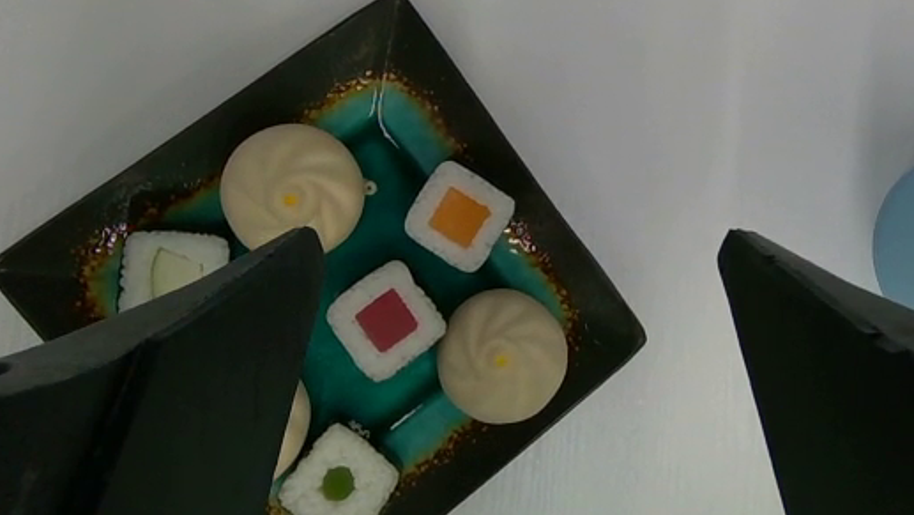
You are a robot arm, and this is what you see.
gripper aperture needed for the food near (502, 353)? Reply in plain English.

About 5.7 centimetres, judging by the image.

